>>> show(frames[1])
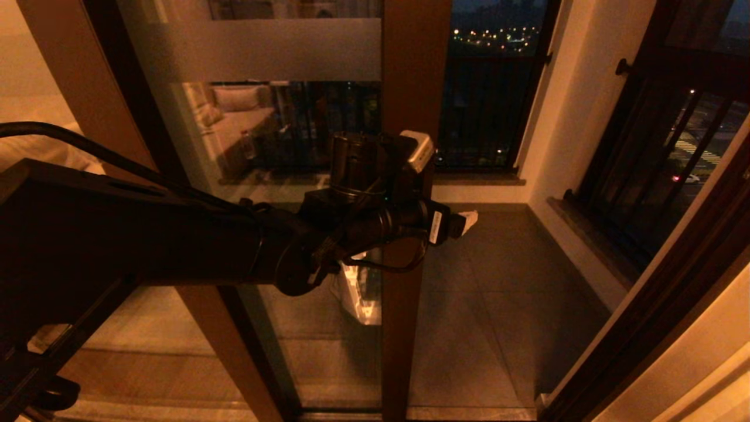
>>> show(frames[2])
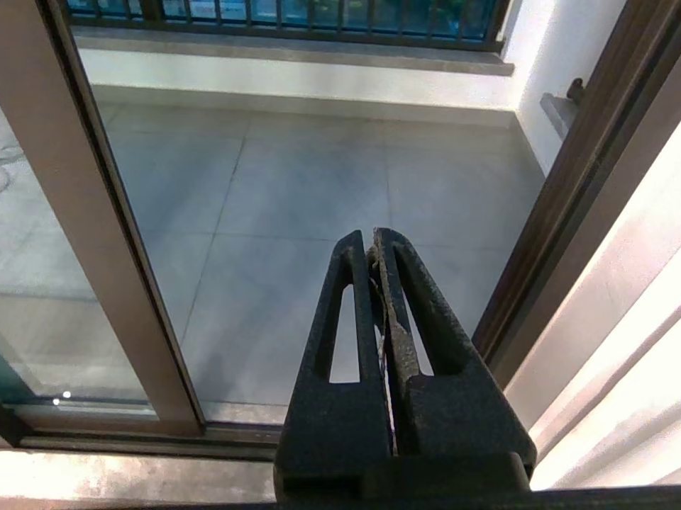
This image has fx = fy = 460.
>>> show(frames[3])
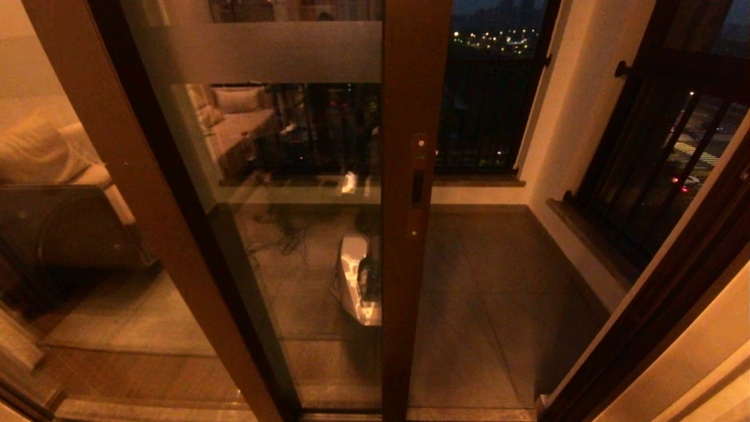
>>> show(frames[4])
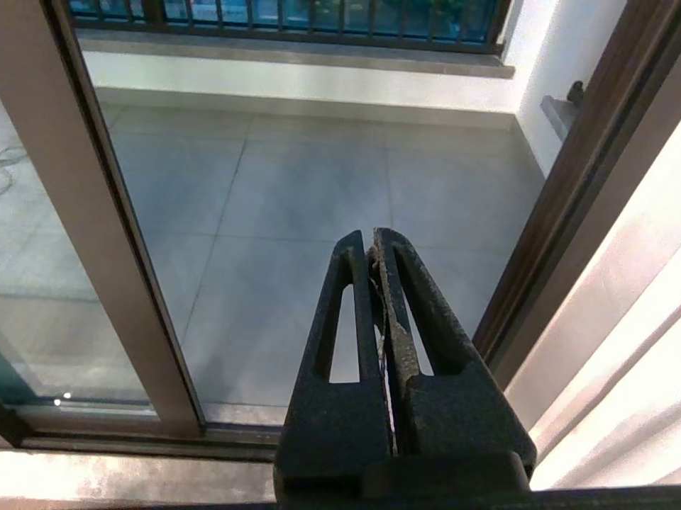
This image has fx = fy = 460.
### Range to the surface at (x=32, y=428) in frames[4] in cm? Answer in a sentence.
Judging by eye, the surface at (x=32, y=428) in frames[4] is 99.8 cm from the camera.

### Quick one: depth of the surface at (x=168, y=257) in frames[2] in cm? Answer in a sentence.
Relative to the camera, the surface at (x=168, y=257) in frames[2] sits at a depth of 141.5 cm.

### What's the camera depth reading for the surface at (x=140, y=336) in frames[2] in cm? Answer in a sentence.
Relative to the camera, the surface at (x=140, y=336) in frames[2] sits at a depth of 75.3 cm.

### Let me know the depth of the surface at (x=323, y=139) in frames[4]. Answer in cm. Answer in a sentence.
The camera sees the surface at (x=323, y=139) in frames[4] at a depth of 190.5 cm.

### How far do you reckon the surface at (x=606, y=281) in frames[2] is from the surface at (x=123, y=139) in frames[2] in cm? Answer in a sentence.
The direct distance between the surface at (x=606, y=281) in frames[2] and the surface at (x=123, y=139) in frames[2] works out to 183.7 cm.

